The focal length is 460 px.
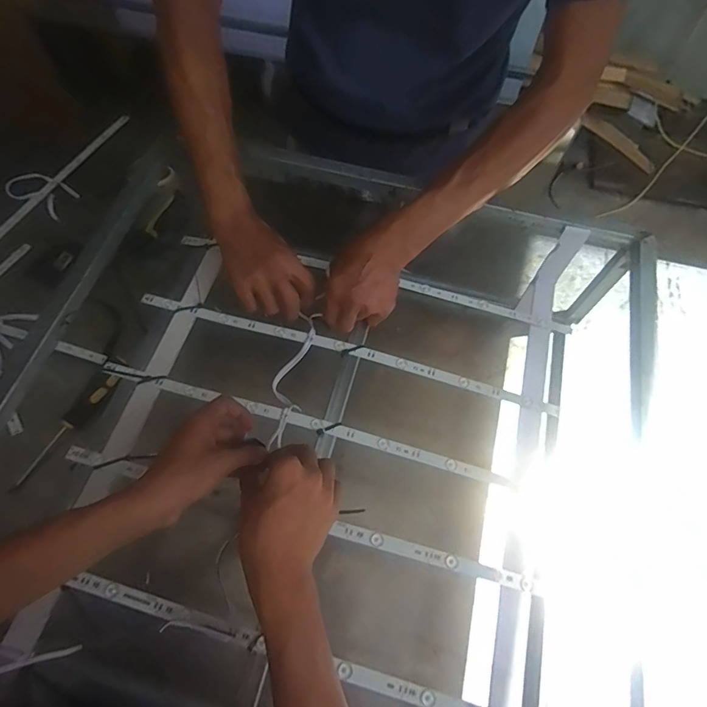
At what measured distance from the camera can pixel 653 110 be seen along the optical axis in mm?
1670

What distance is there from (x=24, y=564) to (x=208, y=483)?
0.446 feet

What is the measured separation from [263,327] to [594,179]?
1769 mm

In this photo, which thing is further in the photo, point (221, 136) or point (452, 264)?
point (452, 264)

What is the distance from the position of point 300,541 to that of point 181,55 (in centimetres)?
50.3

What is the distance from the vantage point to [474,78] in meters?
0.58

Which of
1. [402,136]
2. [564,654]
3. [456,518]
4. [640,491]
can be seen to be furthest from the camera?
[640,491]

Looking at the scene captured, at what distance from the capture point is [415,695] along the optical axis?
16.06 inches

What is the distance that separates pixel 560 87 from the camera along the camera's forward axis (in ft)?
1.55

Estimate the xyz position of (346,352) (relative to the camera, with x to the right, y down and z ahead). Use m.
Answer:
(-0.008, -0.001, 0.550)

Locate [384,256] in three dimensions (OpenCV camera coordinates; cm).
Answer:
(3.5, -11.0, 52.1)

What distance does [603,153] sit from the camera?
5.873ft

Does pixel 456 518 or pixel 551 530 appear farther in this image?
pixel 551 530

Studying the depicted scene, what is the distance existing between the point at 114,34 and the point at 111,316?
1127 mm

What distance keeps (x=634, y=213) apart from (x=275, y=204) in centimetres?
155.6

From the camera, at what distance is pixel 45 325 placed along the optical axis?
454 millimetres

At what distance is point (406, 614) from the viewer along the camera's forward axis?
1.723 feet

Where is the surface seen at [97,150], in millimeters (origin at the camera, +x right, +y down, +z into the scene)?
(-465, -368, 835)

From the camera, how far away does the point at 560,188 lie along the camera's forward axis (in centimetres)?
191.6

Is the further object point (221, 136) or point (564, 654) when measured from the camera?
point (564, 654)

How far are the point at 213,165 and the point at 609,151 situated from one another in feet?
5.81

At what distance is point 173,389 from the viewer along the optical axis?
1.764 feet

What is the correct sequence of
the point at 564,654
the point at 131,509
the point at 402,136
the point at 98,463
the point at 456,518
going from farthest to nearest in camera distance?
the point at 564,654, the point at 402,136, the point at 456,518, the point at 98,463, the point at 131,509
